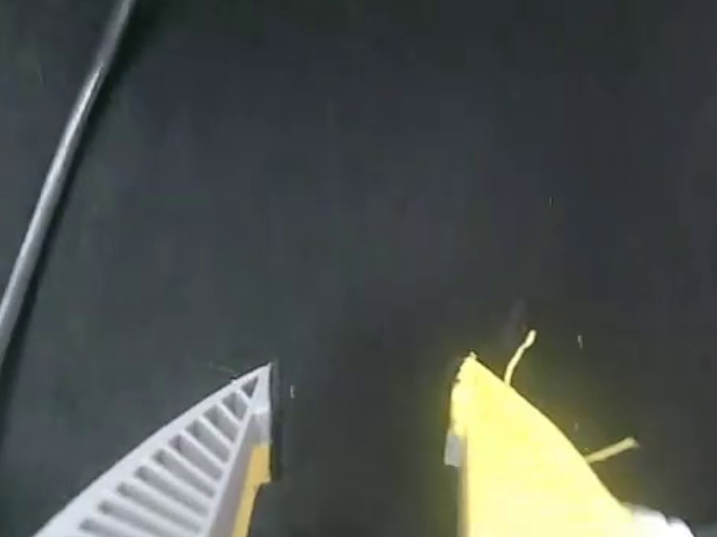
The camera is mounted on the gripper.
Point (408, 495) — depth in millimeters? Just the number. 171
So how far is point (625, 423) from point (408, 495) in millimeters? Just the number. 60
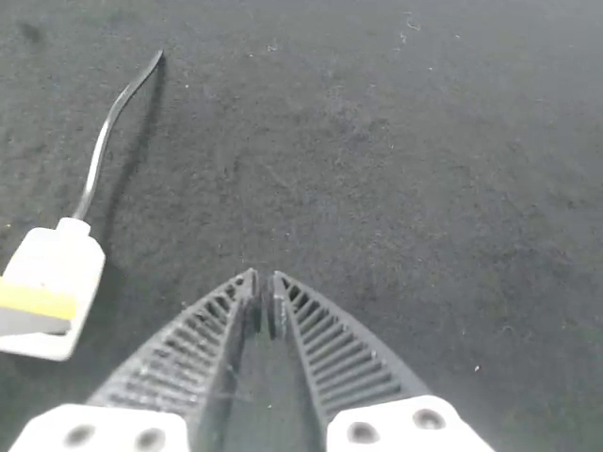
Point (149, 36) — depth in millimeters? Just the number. 264
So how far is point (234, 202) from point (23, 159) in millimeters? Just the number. 110
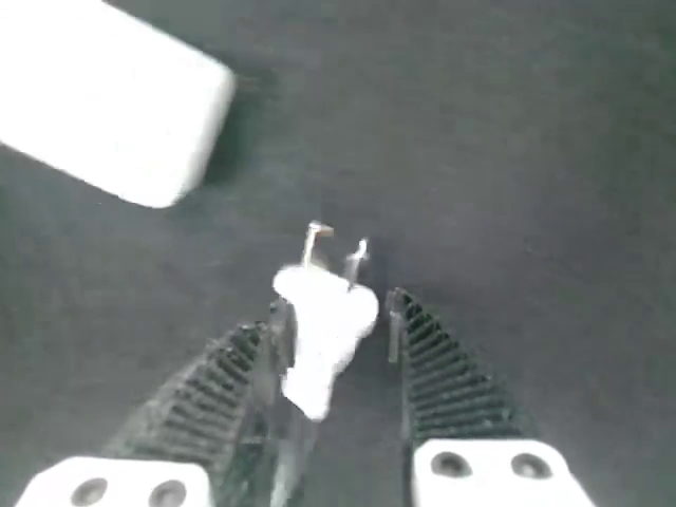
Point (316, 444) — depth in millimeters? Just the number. 136
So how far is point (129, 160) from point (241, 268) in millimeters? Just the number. 38
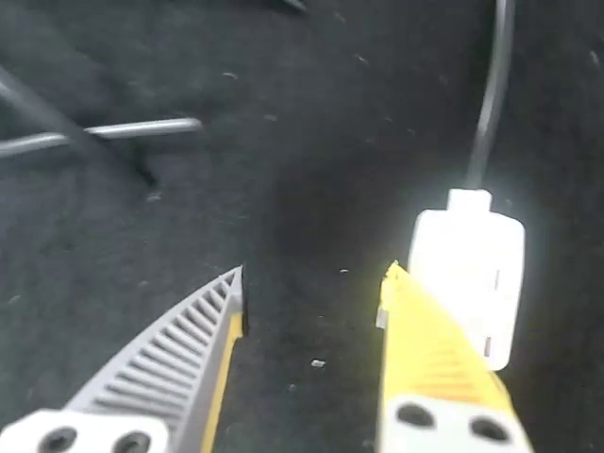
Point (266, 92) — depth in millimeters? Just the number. 136
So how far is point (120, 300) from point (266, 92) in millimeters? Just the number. 84
